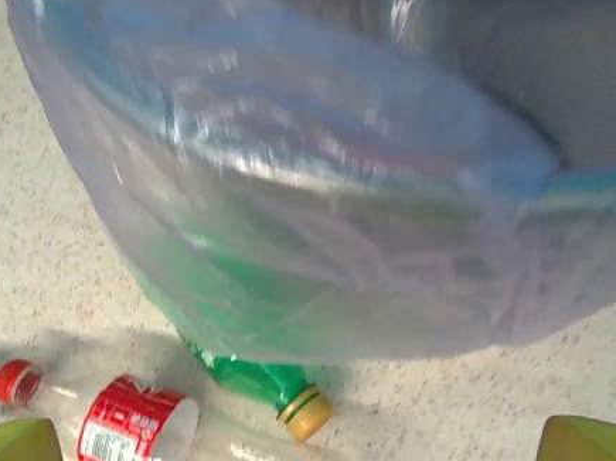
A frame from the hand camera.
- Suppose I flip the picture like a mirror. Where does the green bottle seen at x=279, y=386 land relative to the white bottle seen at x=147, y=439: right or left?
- Left.
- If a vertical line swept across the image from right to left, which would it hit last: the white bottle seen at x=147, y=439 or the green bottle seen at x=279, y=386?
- The white bottle.
